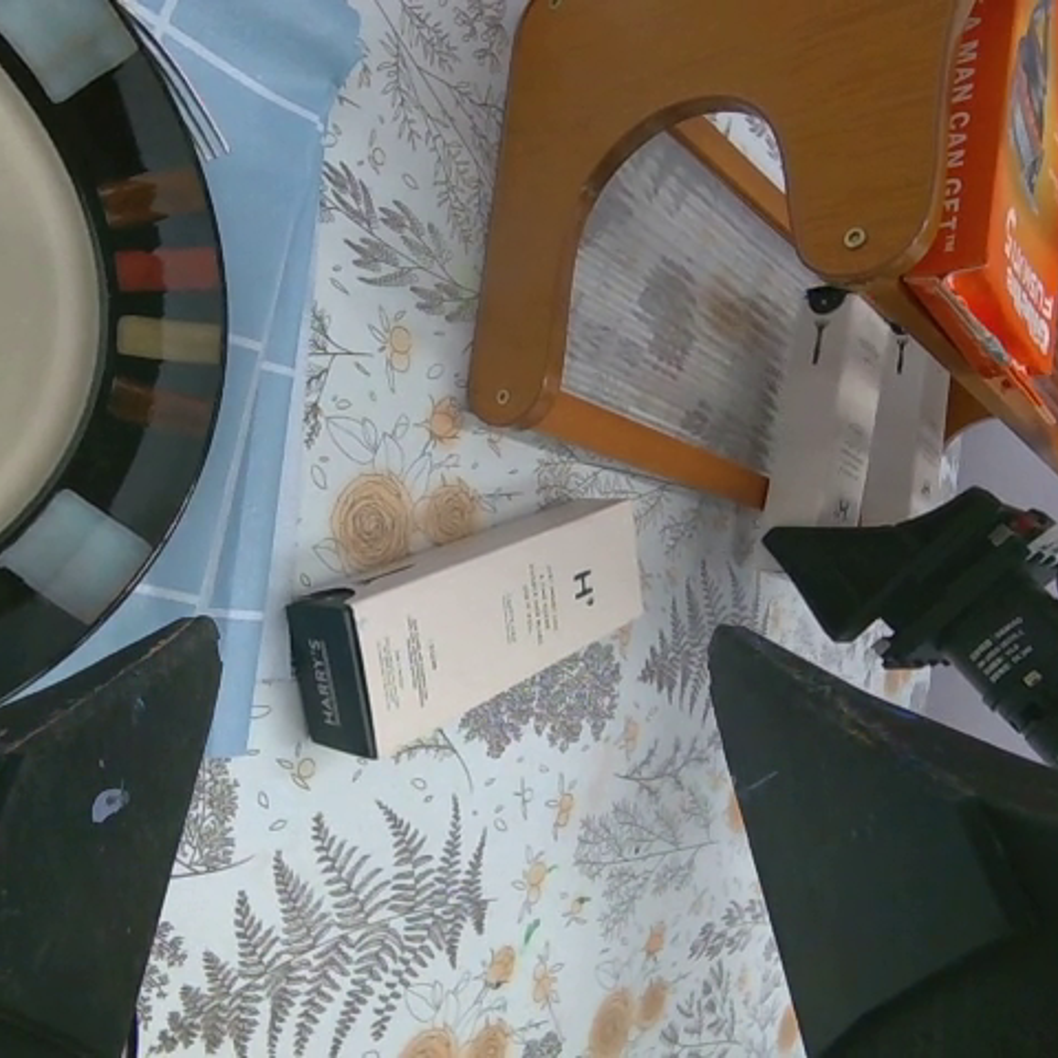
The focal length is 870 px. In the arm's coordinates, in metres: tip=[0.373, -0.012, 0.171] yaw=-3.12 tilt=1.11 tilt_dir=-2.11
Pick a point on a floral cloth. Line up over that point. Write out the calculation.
Floral cloth: pixel (527, 887)
Going straight down, the gripper lands at: (135, 598)
Error right in the picture ≈ 0.207 m
Error up in the picture ≈ -0.152 m
Picture right, in the arm's axes = (cos(yaw), sin(yaw)) = (cos(-3.12), sin(-3.12)) = (-1.000, -0.022)
Picture up, in the arm's axes = (-sin(yaw), cos(yaw)) = (0.022, -1.000)
Move = error right * picture right + error up * picture up = 0.207 * (-1.000, -0.022) + (-0.152) * (0.022, -1.000) = (-0.210, 0.147) m
Target = tip + move = (0.373, -0.012) + (-0.210, 0.147) = (0.163, 0.135) m
Distance to move = sqrt((-0.210)^2 + 0.147^2) = 0.256 m
Lined up before the move (within 0.02 m)? 0.256 >= 0.02, so no
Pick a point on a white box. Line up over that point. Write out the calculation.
White box: pixel (827, 402)
Going straight down, the gripper lands at: (135, 598)
Error right in the picture ≈ 0.386 m
Error up in the picture ≈ 0.089 m
Picture right, in the arm's axes = (cos(yaw), sin(yaw)) = (cos(-3.12), sin(-3.12)) = (-1.000, -0.022)
Picture up, in the arm's axes = (-sin(yaw), cos(yaw)) = (0.022, -1.000)
Move = error right * picture right + error up * picture up = 0.386 * (-1.000, -0.022) + 0.089 * (0.022, -1.000) = (-0.384, -0.097) m
Target = tip + move = (0.373, -0.012) + (-0.384, -0.097) = (-0.011, -0.109) m
Distance to move = sqrt((-0.384)^2 + (-0.097)^2) = 0.396 m
Lined up before the move (within 0.02 m)? 0.396 >= 0.02, so no
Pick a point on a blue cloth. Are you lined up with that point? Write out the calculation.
Blue cloth: pixel (270, 65)
Going straight down, the gripper lands at: (135, 598)
Error right in the picture ≈ 0.050 m
Error up in the picture ≈ 0.166 m
Picture right, in the arm's axes = (cos(yaw), sin(yaw)) = (cos(-3.12), sin(-3.12)) = (-1.000, -0.022)
Picture up, in the arm's axes = (-sin(yaw), cos(yaw)) = (0.022, -1.000)
Move = error right * picture right + error up * picture up = 0.050 * (-1.000, -0.022) + 0.166 * (0.022, -1.000) = (-0.046, -0.167) m
Target = tip + move = (0.373, -0.012) + (-0.046, -0.167) = (0.327, -0.179) m
Distance to move = sqrt((-0.046)^2 + (-0.167)^2) = 0.173 m
Lined up (within 0.02 m)? 0.173 >= 0.02, so no
